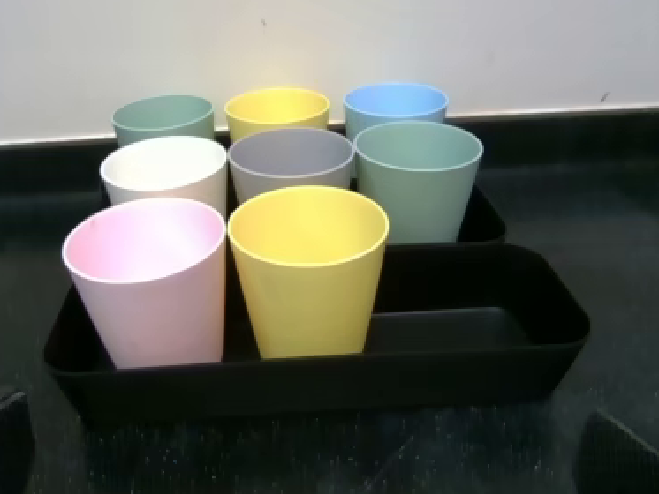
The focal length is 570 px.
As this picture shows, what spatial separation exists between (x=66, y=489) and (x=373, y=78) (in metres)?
0.403

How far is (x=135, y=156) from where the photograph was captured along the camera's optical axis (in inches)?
14.68

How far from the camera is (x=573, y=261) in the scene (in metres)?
0.416

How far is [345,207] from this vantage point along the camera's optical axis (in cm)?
30.9

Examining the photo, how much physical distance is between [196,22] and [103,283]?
0.311m

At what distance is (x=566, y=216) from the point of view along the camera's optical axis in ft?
1.554

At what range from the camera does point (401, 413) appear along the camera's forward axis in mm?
299

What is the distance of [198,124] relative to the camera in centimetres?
42.8

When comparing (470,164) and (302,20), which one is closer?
(470,164)

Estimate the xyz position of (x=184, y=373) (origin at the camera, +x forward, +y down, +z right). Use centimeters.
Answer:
(26.6, 6.0, -6.9)

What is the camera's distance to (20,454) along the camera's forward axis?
0.089 m

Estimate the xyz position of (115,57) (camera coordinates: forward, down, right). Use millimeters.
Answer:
(478, -163, -184)

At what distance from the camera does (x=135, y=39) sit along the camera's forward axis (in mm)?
473

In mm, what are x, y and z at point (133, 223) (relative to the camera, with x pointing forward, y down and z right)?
(299, -13, -105)

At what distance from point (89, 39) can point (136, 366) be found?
32.2 cm

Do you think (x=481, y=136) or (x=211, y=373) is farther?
(x=481, y=136)

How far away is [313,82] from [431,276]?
0.791 ft

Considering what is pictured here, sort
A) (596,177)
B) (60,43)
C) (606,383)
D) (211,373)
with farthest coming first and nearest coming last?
(596,177), (60,43), (606,383), (211,373)

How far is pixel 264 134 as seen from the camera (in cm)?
38.7

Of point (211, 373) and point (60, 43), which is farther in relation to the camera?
point (60, 43)

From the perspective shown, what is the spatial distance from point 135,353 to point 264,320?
0.064m

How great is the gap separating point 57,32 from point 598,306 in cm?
46.0

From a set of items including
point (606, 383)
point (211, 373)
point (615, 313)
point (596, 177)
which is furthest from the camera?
point (596, 177)
